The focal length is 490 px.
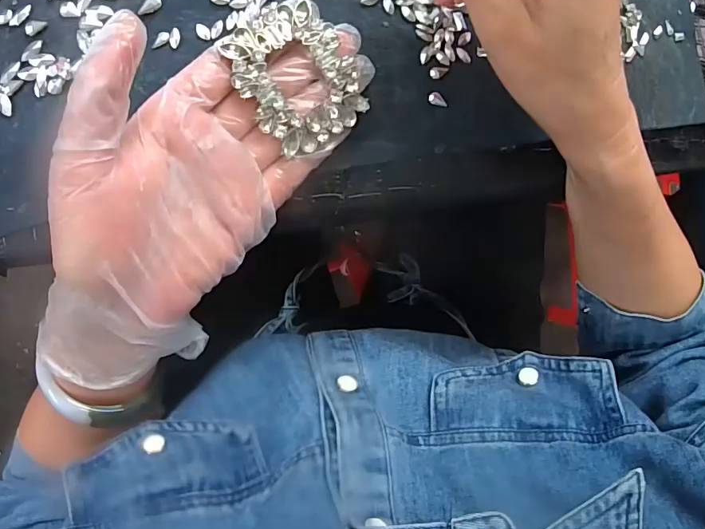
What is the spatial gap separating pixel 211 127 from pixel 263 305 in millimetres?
226

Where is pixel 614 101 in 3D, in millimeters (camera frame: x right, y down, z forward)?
(110, -62, 172)

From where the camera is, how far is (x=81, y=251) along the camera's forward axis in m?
0.153

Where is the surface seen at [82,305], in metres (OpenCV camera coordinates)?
(-0.101, 0.018, 0.165)

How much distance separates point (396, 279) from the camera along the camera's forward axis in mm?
476

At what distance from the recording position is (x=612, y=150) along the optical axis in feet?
0.617

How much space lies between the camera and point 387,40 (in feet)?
0.724

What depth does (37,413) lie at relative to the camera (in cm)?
24.5

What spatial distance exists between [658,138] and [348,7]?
0.687ft

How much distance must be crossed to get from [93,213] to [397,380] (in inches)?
7.00

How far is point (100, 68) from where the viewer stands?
5.33 inches

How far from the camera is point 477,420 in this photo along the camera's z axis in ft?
0.746

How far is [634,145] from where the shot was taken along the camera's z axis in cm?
19.1

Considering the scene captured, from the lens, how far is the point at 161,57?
203 millimetres

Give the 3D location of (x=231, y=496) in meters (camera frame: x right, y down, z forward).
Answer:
(-0.053, 0.111, 0.209)
